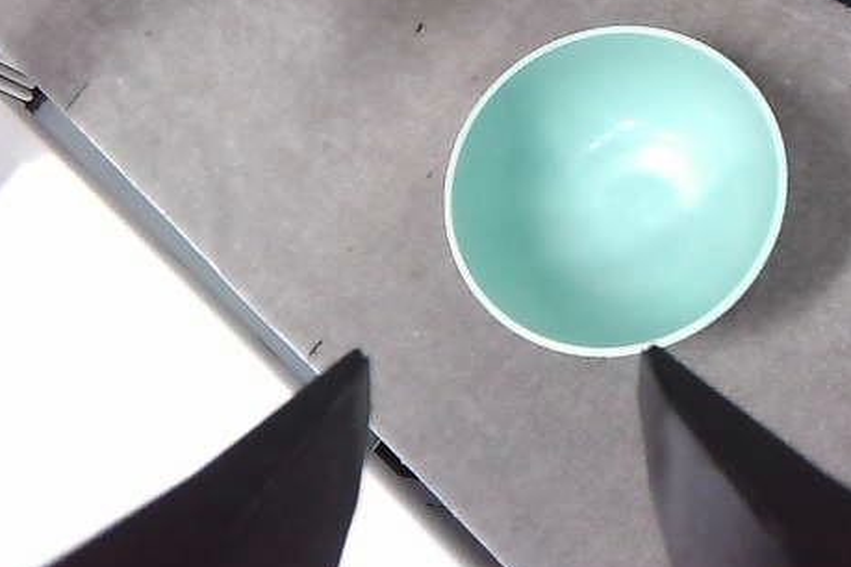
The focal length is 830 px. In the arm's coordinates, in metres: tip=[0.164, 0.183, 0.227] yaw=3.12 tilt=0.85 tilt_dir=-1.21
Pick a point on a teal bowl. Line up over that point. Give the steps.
Teal bowl: pixel (616, 178)
Where the gripper would land: (724, 468)
Gap right in the image ≈ -0.031 m
Gap up in the image ≈ 0.111 m
Image right, in the arm's axes = (cos(yaw), sin(yaw)) = (cos(3.12), sin(3.12)) = (-1.000, 0.022)
Image up, in the arm's axes = (-sin(yaw), cos(yaw)) = (-0.022, -1.000)
Move = gap right × image right + gap up × image up = -0.031 × (-1.000, 0.022) + 0.111 × (-0.022, -1.000) = (0.029, -0.112) m
Goal = tip + move = (0.164, 0.183) + (0.029, -0.112) = (0.193, 0.071) m
Distance to move = √(0.029² + (-0.112)²) = 0.116 m
Lined up before moving (within 0.02 m)? 0.116 ≥ 0.02, so no
